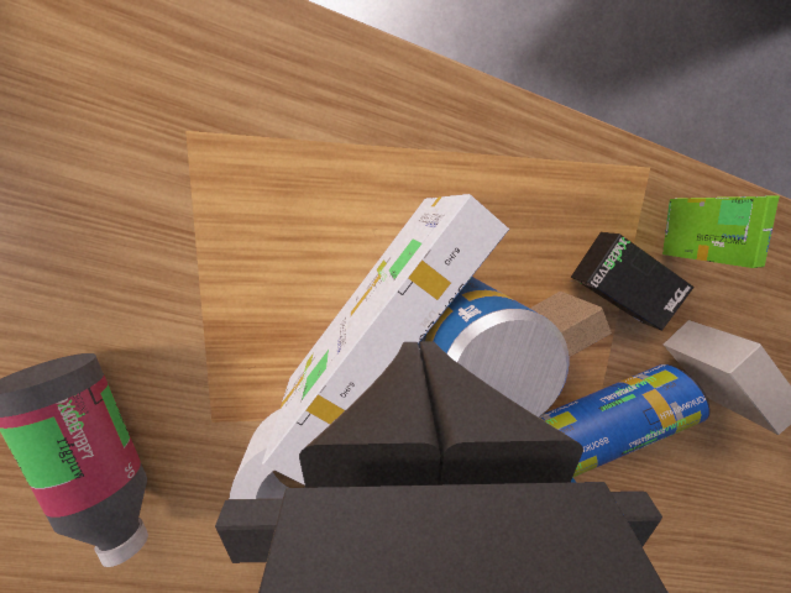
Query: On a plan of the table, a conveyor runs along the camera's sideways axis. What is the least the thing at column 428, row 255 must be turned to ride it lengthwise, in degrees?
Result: 52
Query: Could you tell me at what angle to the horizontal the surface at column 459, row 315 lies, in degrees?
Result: 90
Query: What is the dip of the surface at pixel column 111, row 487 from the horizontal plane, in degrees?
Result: 56
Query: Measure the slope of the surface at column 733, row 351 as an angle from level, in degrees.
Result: 90
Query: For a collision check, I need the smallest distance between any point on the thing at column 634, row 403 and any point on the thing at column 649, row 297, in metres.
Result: 0.036
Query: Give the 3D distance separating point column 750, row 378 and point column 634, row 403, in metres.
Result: 0.086
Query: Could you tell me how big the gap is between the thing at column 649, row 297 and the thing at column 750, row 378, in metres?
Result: 0.035
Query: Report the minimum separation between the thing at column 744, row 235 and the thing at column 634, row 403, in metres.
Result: 0.095
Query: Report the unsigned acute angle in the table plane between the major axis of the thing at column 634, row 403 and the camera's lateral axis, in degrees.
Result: 21
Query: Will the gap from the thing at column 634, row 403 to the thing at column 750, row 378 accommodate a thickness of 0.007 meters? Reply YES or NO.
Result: YES
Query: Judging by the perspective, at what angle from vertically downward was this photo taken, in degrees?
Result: 16
